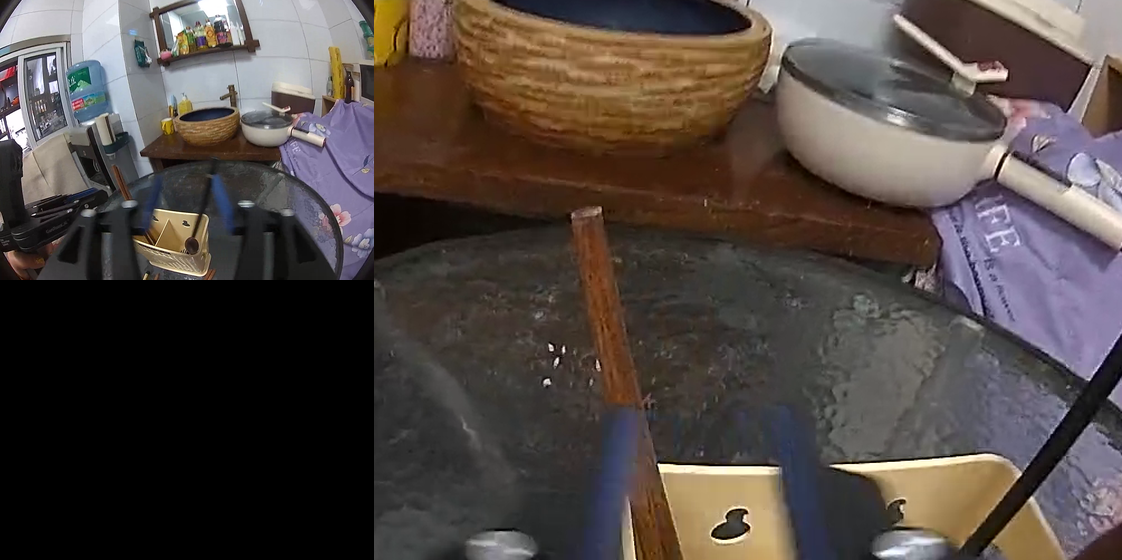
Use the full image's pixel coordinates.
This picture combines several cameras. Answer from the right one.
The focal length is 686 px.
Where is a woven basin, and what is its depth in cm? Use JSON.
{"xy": [615, 63], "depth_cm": 64.8}
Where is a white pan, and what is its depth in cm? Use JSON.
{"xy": [888, 140], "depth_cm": 69.3}
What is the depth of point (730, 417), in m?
0.446
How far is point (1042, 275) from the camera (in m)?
0.726
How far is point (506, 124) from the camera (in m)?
0.733
